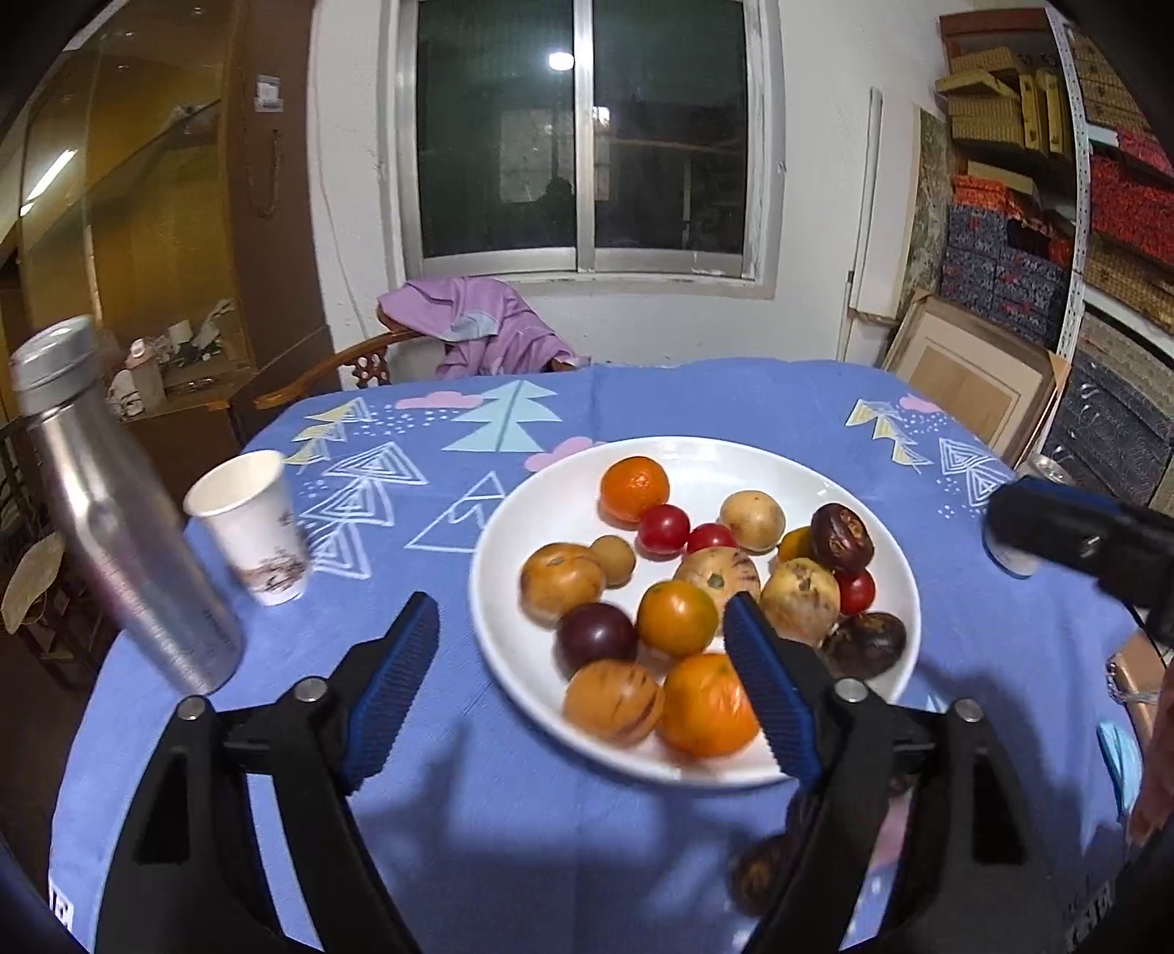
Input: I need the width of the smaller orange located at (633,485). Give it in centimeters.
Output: 4.6
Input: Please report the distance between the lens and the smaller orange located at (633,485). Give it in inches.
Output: 11.2
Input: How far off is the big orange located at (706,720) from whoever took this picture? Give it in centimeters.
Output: 15.1
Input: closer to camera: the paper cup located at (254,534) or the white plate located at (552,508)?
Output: paper cup
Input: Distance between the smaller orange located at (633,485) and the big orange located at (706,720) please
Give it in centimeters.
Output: 16.2
